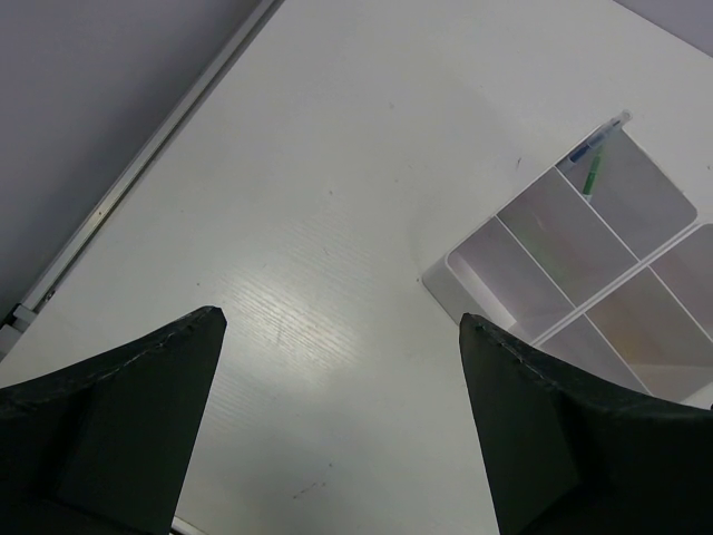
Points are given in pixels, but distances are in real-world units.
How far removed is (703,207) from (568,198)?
255 millimetres

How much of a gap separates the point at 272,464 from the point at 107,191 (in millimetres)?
296

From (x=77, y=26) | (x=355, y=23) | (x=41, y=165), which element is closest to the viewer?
(x=77, y=26)

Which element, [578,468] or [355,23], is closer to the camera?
[578,468]

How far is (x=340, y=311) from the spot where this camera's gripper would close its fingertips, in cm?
24.0

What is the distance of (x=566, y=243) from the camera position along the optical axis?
0.360m

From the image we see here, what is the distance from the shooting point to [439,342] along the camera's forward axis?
394mm

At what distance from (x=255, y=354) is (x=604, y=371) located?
28.2 centimetres

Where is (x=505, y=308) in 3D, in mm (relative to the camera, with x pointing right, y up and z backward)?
(137, -34, -404)

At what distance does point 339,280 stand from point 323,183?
0.094 metres

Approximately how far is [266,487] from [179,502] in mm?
67

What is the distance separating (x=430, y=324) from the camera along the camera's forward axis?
15.61 inches

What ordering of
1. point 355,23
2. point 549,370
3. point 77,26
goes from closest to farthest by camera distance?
point 549,370, point 77,26, point 355,23

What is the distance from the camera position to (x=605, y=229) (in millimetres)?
315

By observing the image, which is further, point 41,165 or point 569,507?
point 41,165

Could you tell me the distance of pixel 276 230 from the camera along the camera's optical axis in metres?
0.398

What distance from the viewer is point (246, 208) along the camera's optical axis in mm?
399

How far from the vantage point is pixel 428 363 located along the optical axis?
388 mm

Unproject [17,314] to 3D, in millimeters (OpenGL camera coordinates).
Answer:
(-288, -37, -366)

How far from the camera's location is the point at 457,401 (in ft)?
1.260

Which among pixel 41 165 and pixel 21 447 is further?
pixel 41 165

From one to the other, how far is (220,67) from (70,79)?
15.2 cm

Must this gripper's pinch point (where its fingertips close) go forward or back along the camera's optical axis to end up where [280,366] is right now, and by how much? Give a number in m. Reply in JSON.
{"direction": "forward", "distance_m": 0.222}

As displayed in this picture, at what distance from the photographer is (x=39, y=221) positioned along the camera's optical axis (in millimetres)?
364

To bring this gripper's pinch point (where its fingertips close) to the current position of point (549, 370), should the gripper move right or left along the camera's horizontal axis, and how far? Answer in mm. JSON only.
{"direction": "right", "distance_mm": 47}

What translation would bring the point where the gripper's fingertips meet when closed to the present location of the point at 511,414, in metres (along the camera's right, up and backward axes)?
(0.041, -0.016, 0.051)

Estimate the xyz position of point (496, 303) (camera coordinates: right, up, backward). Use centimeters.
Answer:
(12.9, -3.0, -40.5)
